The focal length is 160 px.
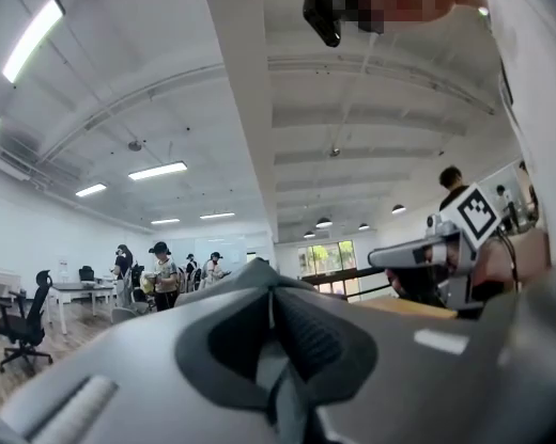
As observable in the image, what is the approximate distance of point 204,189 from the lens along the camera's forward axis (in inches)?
202.18

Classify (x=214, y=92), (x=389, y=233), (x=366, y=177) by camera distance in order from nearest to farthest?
(x=214, y=92) < (x=366, y=177) < (x=389, y=233)

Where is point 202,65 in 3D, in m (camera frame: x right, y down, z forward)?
(-0.913, -1.924, 1.350)

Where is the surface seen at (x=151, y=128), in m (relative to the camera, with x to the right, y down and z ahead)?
(-2.418, -1.765, 2.280)

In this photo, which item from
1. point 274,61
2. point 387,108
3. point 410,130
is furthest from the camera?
point 410,130

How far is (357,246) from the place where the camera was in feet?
22.328

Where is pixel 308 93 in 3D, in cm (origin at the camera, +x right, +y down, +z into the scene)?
(53.5, -213.7, 220.9)

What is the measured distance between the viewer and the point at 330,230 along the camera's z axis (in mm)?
6956

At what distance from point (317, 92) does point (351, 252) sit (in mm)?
6383

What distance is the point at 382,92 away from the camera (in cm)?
215.5

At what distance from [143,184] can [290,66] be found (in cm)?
508.1

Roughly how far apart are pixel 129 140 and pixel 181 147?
1149mm

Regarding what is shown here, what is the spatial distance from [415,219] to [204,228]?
8617 mm

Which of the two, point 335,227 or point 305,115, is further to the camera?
point 335,227

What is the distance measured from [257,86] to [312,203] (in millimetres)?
5963

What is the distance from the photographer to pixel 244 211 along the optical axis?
645.7 cm

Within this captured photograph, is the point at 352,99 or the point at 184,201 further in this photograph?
the point at 184,201

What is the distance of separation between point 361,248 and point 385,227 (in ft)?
4.749

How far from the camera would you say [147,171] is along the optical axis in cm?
231.4

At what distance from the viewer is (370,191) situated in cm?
640.3

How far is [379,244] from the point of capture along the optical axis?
6.676 metres

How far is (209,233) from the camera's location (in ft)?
20.094
